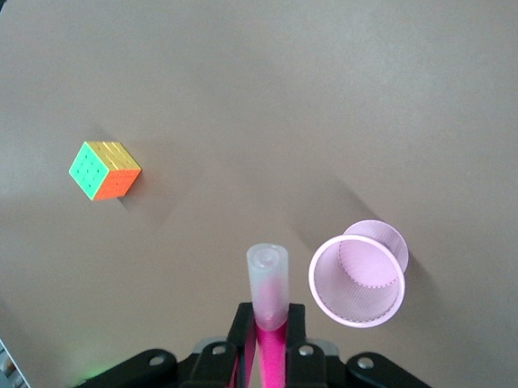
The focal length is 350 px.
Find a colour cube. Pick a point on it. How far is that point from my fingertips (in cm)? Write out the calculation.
Where the fingertips would meet: at (270, 338), depth ≈ 16.4 cm
Colour cube: at (104, 170), depth ≈ 47.8 cm
Ahead = object depth − fingertip depth = 47.8 − 16.4 = 31.4 cm
Right of the fingertips ≈ -24.7 cm
Down from the fingertips ≈ -11.0 cm
Straight-line distance = √(ahead² + right² + down²) = √(31.4² + (-24.7)² + (-11.0)²) = 41.4 cm
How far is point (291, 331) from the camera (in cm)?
13.5
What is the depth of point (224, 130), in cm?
46.5
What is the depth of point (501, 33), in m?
0.34
